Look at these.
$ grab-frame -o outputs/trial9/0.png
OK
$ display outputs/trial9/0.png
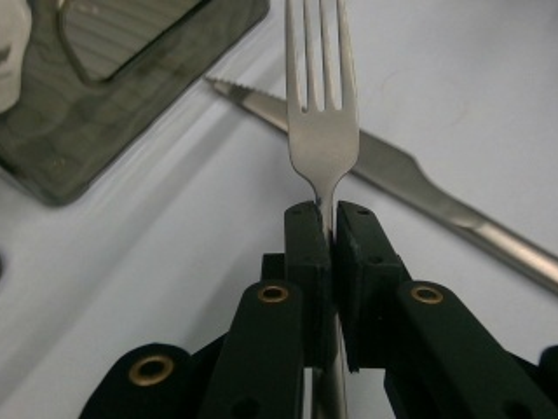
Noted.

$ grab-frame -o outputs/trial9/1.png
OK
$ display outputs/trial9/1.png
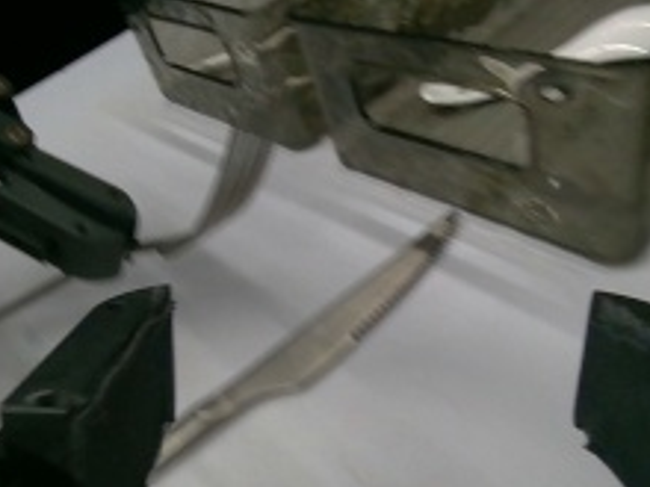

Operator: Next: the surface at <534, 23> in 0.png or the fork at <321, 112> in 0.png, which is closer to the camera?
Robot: The fork at <321, 112> in 0.png.
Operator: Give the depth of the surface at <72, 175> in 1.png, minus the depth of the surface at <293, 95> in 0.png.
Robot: 7.7cm.
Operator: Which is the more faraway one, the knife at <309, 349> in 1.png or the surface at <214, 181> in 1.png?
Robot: The surface at <214, 181> in 1.png.
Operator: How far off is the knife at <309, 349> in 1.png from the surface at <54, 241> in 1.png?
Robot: Approx. 9.3cm.
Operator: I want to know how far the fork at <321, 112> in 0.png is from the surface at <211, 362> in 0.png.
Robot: Approx. 8.4cm.
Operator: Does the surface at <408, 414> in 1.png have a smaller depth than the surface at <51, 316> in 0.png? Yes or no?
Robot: No.
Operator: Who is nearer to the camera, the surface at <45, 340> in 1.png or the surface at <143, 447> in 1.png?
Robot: The surface at <143, 447> in 1.png.
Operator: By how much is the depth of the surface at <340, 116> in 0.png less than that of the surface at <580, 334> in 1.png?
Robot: 8.9cm.
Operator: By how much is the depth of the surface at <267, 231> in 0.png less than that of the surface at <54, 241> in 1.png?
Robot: 4.9cm.
